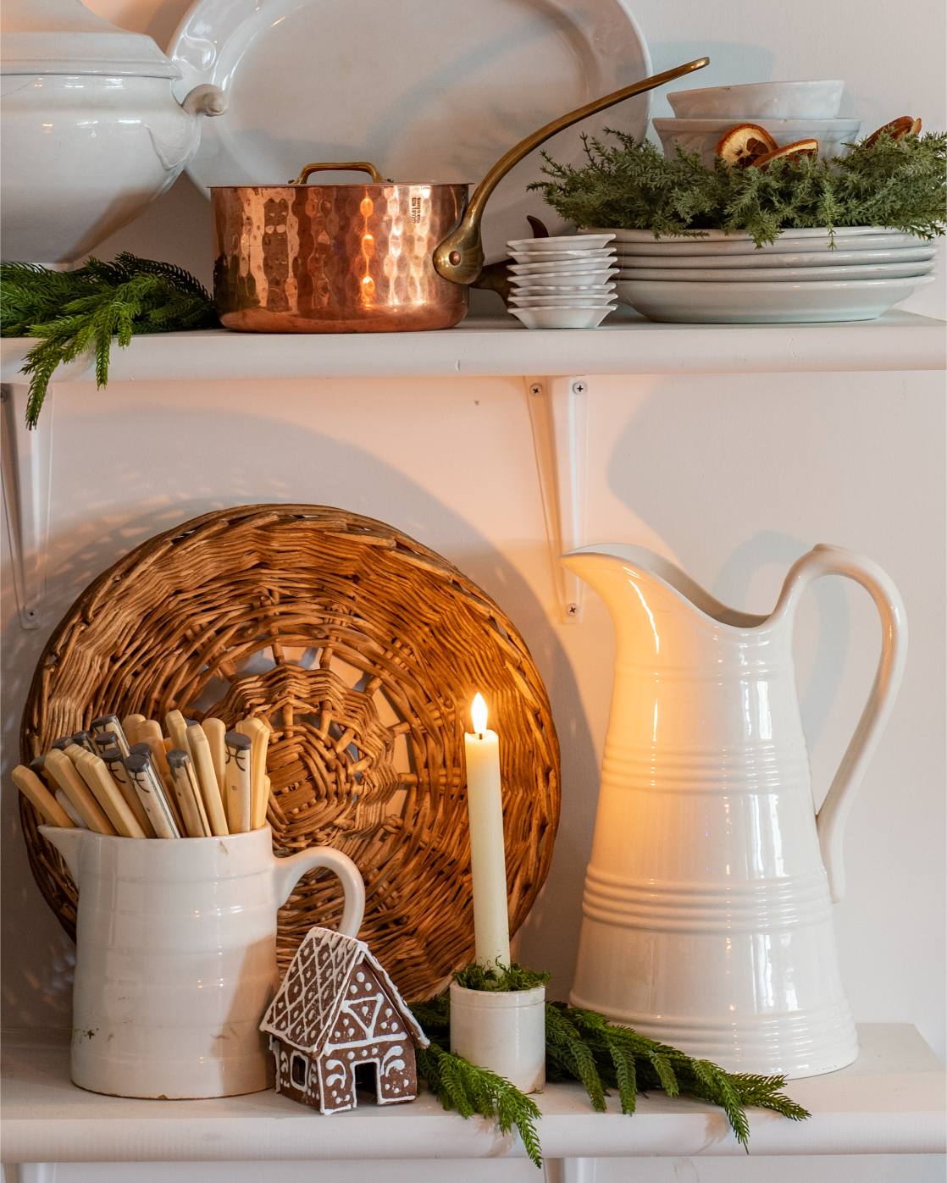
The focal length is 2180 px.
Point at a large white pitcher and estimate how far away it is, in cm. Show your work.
Position in the image: (720, 822)
Edge pixels: (712, 599), (730, 1067)
Apparent size = sqrt((730 - 712)^2 + (1067 - 599)^2) = 468 px
Physical size ≈ 32.3 cm
Depth = focal length * physical size / apparent size = 2180 * 32.3 / 468 = 150.5 cm
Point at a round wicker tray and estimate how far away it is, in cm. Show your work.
Position in the image: (328, 709)
Edge pixels: (106, 572), (545, 860)
Apparent size = sqrt((545 - 106)^2 + (860 - 572)^2) = 525 px
Physical size ≈ 39.4 cm
Depth = focal length * physical size / apparent size = 2180 * 39.4 / 525 = 163.6 cm
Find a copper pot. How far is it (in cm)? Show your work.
Position in the image: (363, 246)
Edge pixels: (214, 295), (705, 65)
Apparent size = sqrt((705 - 214)^2 + (295 - 65)^2) = 542 px
Physical size ≈ 35.5 cm
Depth = focal length * physical size / apparent size = 2180 * 35.5 / 542 = 142.8 cm
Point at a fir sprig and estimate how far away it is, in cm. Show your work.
Position in the image: (595, 1072)
Edge pixels: (420, 1058), (807, 1114)
Apparent size = sqrt((807 - 420)^2 + (1114 - 1058)^2) = 391 px
Physical size ≈ 26.2 cm
Depth = focal length * physical size / apparent size = 2180 * 26.2 / 391 = 146.1 cm
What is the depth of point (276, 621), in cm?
163.1
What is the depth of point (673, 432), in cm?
164.0
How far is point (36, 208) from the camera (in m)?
1.44
